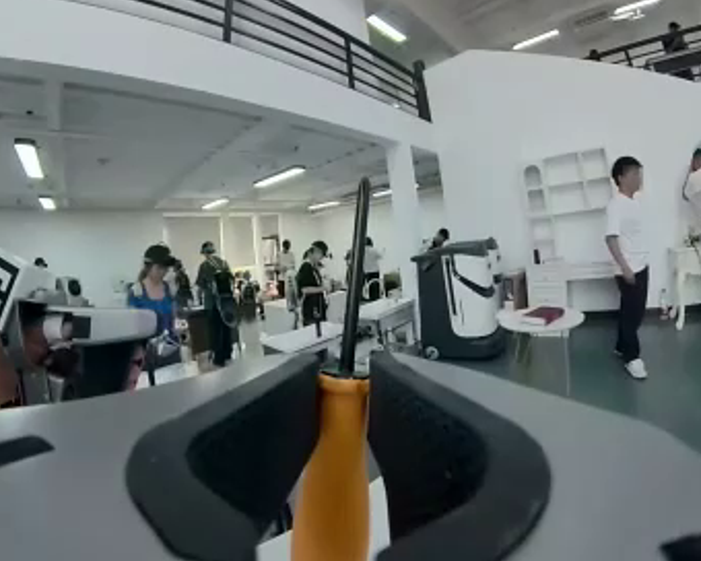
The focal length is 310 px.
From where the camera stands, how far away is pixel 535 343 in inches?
111.08

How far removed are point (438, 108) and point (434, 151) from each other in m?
0.628

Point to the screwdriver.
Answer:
[332,496]

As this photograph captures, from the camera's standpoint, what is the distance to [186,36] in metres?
1.478

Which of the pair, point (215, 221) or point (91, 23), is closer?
point (91, 23)

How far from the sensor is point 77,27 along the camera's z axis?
1.015 metres

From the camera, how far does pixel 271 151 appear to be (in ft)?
11.798

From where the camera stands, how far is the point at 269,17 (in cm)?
219.6

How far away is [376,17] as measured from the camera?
12.769 ft

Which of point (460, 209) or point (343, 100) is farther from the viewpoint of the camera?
point (460, 209)

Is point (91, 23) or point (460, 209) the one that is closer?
point (91, 23)

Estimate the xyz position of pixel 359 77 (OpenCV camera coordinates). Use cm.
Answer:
(11.7, -236.8, 314.4)

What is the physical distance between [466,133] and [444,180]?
67.8 centimetres

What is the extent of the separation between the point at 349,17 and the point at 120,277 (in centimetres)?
638.6

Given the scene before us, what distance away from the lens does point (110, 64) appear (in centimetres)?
121.8

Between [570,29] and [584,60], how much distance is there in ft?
13.825

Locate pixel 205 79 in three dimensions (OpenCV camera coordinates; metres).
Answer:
(-0.979, -1.279, 1.647)

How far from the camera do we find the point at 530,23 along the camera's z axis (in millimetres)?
4818
